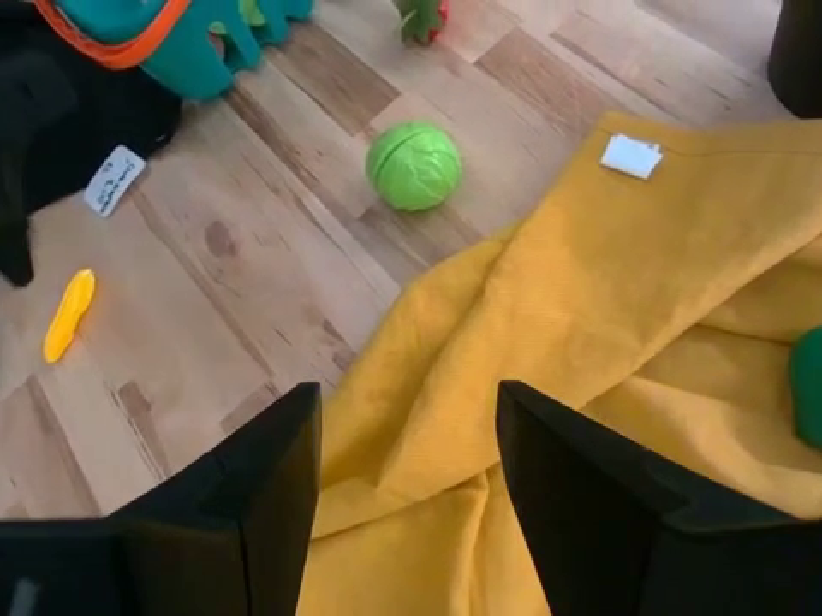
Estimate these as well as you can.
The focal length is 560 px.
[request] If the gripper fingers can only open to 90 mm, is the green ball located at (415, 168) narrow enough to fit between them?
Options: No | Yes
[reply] Yes
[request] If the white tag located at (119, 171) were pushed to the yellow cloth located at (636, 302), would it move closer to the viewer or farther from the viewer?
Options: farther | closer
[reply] closer
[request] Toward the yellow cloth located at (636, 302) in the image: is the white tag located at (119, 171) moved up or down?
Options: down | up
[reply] down
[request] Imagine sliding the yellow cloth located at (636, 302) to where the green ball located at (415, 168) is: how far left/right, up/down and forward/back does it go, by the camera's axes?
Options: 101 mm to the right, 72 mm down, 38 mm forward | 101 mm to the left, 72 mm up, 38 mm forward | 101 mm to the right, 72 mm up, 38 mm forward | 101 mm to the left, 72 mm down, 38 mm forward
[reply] 101 mm to the left, 72 mm up, 38 mm forward
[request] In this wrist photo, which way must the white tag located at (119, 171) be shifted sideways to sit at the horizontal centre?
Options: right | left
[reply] right
